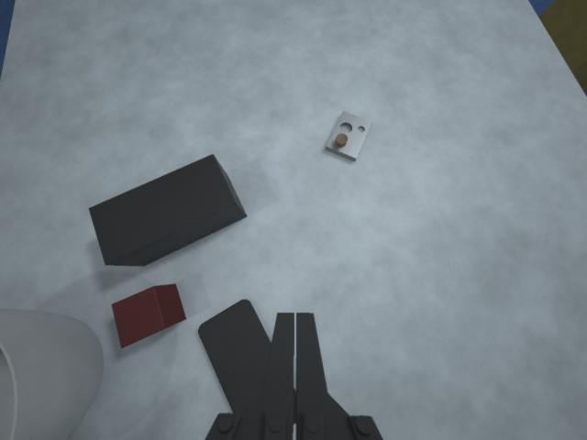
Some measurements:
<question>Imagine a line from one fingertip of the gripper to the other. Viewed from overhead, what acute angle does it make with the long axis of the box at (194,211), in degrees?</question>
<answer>28</answer>
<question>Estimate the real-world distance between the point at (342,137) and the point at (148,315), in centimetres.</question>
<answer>34.3</answer>
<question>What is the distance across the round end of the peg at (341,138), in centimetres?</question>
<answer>1.8</answer>
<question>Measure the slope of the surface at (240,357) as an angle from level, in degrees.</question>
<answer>0</answer>
